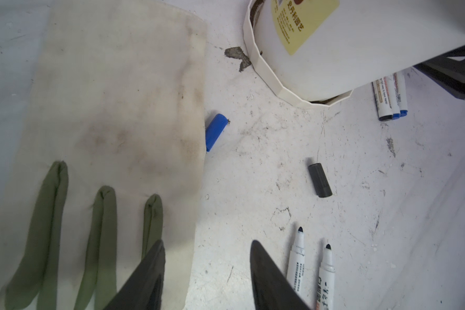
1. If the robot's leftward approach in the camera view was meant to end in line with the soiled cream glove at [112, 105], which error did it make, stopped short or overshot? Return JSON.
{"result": "stopped short"}
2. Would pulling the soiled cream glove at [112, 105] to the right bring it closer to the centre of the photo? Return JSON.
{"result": "yes"}
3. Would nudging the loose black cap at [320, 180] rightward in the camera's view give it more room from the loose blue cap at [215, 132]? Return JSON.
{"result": "yes"}
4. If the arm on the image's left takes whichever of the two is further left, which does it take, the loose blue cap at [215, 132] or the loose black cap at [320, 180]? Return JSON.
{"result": "the loose blue cap"}
